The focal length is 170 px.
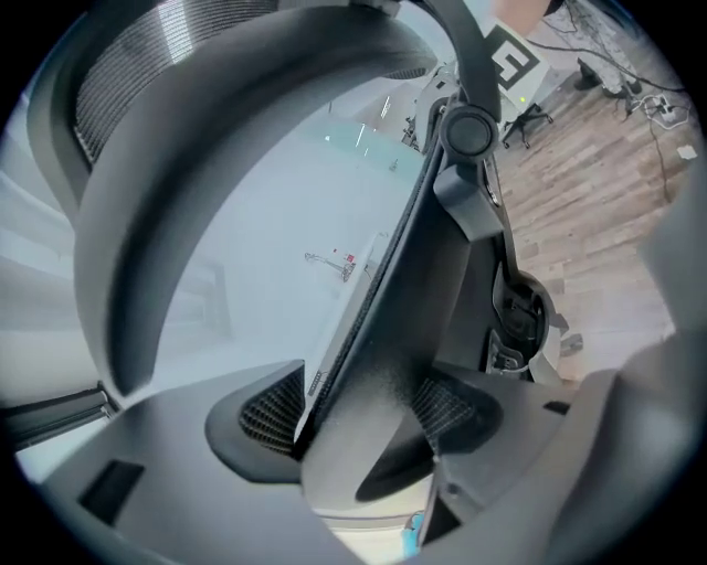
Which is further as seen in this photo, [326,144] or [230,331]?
[326,144]

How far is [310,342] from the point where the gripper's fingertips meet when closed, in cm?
134.6

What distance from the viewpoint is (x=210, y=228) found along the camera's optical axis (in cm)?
136.2

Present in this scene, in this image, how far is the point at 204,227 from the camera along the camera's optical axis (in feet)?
4.44

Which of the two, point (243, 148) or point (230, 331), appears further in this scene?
point (243, 148)

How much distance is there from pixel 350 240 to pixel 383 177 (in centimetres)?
105.3

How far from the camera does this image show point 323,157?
1.82m

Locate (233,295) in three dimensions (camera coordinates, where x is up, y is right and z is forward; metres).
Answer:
(-0.127, -1.093, 1.288)

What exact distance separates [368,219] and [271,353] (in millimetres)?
1574

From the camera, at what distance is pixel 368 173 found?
6.116 ft

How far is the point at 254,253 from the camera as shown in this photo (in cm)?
139.0

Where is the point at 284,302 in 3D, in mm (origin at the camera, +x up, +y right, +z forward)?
(-188, -612, 1346)

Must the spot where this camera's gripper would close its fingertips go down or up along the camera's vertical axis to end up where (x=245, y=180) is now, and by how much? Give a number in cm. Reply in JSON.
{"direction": "up", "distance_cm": 122.7}

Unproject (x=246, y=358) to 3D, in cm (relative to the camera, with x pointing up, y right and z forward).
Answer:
(-62.9, -88.8, 114.0)

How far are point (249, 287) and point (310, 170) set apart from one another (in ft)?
4.87

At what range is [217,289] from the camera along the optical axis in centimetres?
127.0

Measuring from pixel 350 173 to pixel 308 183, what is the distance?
0.53 meters

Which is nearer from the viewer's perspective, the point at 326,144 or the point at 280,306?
the point at 280,306

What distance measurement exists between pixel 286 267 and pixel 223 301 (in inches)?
26.29

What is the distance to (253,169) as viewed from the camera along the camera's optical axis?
1610 mm

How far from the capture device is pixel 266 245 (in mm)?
1424

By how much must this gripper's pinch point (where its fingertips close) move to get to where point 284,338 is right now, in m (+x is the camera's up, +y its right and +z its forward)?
(-0.427, -0.609, 1.180)

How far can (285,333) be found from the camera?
1.30m

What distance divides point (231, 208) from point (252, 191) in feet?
0.96
